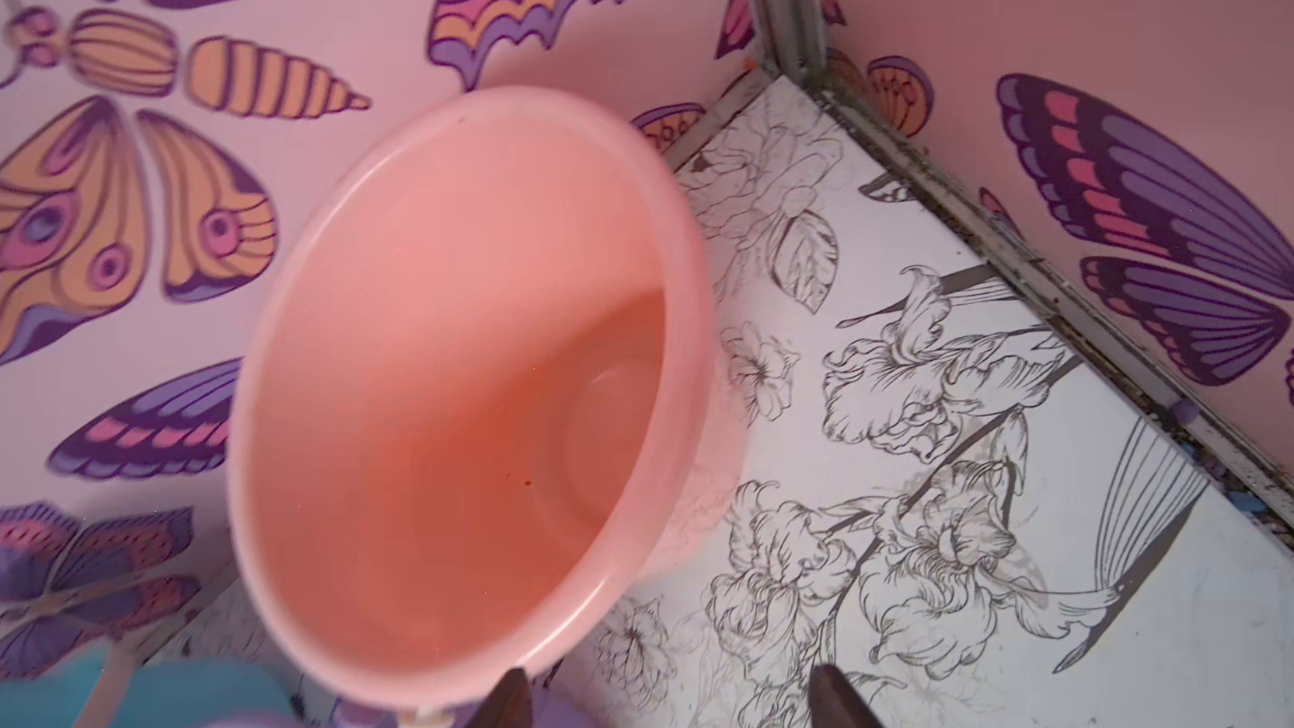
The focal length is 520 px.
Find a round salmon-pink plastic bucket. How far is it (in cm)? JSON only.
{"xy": [454, 394], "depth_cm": 30.4}
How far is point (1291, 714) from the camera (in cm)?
21.9
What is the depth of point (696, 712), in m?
0.305
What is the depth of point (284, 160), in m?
0.288
